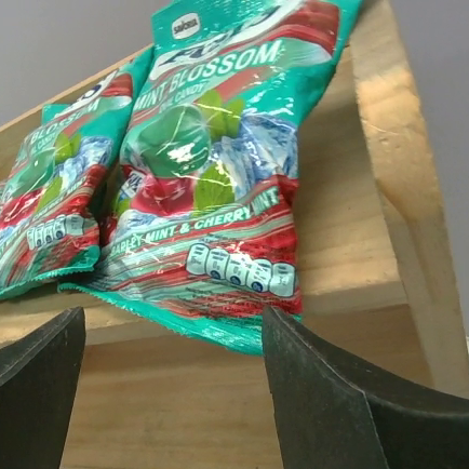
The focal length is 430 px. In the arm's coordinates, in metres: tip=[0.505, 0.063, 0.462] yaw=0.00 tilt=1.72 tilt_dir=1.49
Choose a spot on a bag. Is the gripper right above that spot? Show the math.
Bag: at (199, 253)
Spot straight below the gripper: (189, 339)
Offset right in the image ~ 0.014 m
Offset up in the image ~ 0.024 m
Image right, in the arm's axes = (cos(yaw), sin(yaw)) = (cos(0.00), sin(0.00)) = (1.000, 0.000)
Image up, in the arm's axes = (-sin(yaw), cos(yaw)) = (0.000, 1.000)
Move = offset right * image right + offset up * image up = 0.014 * (1.000, 0.000) + 0.024 * (0.000, 1.000) = (0.014, 0.024) m
Target = tip + move = (0.505, 0.063) + (0.014, 0.024) = (0.519, 0.087) m
Distance to move = sqrt(0.014**2 + 0.024**2) = 0.028 m
Lined up (within 0.02 m)? 0.028 >= 0.02, so no
